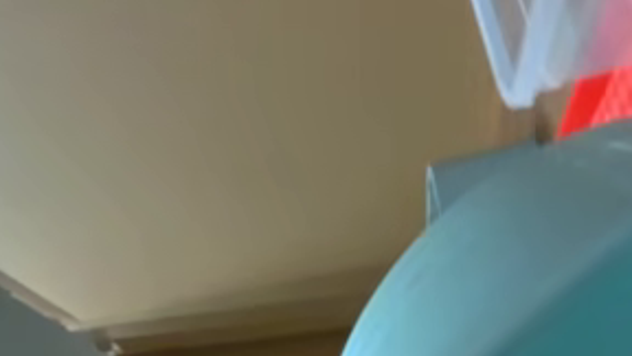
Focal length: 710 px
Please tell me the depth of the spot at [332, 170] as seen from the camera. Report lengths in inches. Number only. 37.2
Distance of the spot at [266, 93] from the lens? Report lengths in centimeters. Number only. 78.3
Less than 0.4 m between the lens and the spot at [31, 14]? No.
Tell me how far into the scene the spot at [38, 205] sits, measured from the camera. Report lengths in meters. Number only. 0.933
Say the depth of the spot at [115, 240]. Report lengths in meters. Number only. 1.047
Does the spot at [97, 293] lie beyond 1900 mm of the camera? No.
